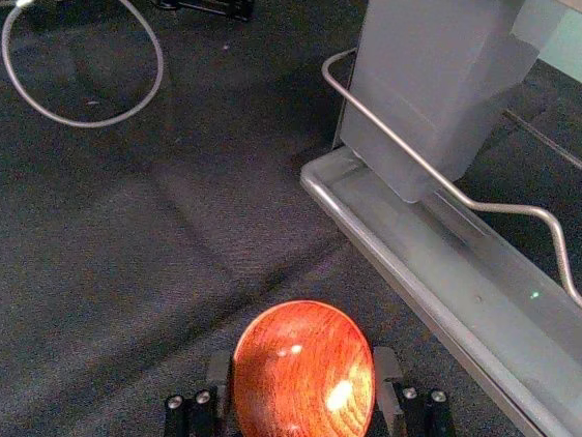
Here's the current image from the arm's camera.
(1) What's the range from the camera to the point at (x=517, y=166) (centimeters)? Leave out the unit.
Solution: 29.8
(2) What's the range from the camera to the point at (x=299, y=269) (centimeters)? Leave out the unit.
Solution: 22.5
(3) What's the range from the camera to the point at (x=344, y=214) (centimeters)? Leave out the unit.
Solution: 23.0
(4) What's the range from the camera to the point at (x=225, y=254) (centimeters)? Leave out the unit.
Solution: 22.6
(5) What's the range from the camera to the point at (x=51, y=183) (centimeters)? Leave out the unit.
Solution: 24.0
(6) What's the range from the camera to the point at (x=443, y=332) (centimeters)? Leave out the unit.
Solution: 20.1
